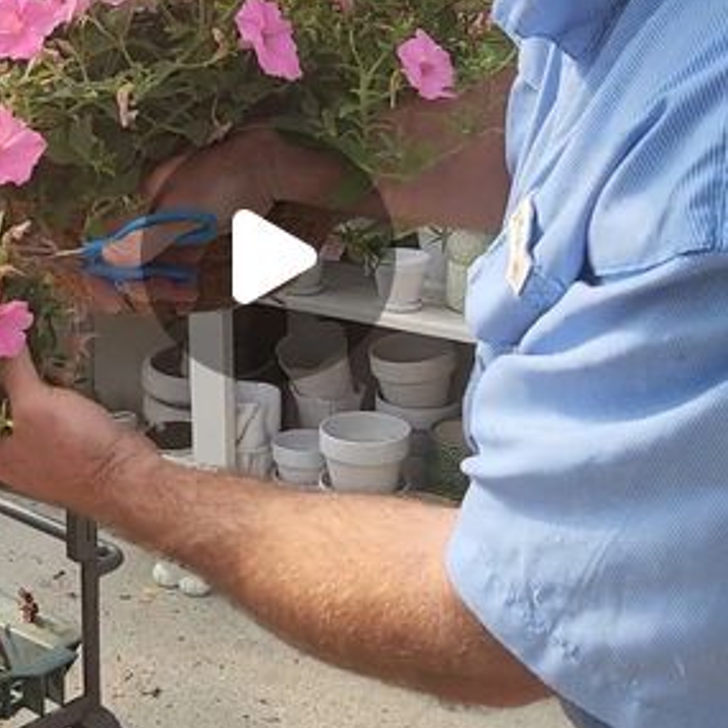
Which is nearer in depth, the spot at pixel x=593, y=609 or the blue pruning shears at x=151, y=269? -> spot at pixel x=593, y=609
Which is nearer in depth, the spot at pixel x=637, y=662 or the spot at pixel x=243, y=126? -> spot at pixel x=637, y=662
How much distance separates the camera from the spot at pixel x=192, y=494, in centimetres? Leave out the unit. -> 143
Can you measure the blue pruning shears at x=151, y=269 to the spot at pixel x=593, y=609, in centimetres? Leave out the unit. -> 37
Find the distance between the spot at pixel x=637, y=662 and the spot at pixel x=243, y=126. [centimetres] Leave out the unit. -> 43
